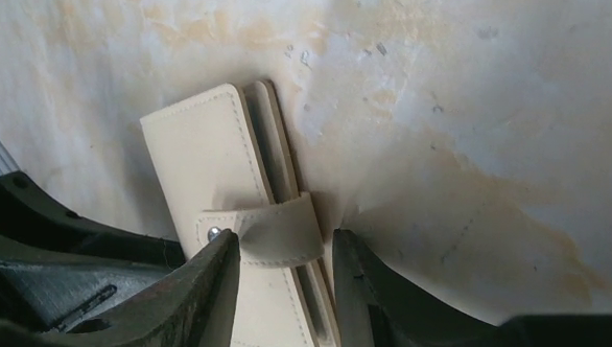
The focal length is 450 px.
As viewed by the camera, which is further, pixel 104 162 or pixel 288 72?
pixel 104 162

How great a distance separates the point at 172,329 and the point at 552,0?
95 mm

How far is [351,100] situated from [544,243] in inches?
2.49

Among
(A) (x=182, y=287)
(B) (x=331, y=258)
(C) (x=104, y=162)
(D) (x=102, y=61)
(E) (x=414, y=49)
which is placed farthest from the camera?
(C) (x=104, y=162)

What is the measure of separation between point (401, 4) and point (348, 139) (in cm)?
4.2

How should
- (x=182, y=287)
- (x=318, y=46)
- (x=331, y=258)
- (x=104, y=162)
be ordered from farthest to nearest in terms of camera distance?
(x=104, y=162)
(x=331, y=258)
(x=318, y=46)
(x=182, y=287)

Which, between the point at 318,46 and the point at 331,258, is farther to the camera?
the point at 331,258

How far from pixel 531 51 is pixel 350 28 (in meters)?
0.05

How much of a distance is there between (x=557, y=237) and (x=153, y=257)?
178mm

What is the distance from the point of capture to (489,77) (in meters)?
0.10

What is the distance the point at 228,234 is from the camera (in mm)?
137

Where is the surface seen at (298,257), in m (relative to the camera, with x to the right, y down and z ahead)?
(-0.003, 0.029, 0.155)

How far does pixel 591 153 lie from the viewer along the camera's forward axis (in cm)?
9.4

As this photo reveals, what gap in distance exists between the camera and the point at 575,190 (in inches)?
3.85

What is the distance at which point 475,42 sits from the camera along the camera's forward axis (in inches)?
4.06

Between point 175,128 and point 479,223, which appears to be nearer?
point 479,223

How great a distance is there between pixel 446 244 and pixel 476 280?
1.2 cm

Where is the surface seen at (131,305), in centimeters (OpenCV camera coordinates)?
(-3.3, 2.5, 8.5)

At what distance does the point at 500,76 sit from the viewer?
0.334 ft

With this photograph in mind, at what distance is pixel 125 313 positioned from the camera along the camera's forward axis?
8.0cm

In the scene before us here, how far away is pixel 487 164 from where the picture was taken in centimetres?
11.0

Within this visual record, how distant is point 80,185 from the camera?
334 mm

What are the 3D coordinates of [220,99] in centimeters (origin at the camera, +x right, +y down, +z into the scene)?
(-2.9, -2.5, 15.5)
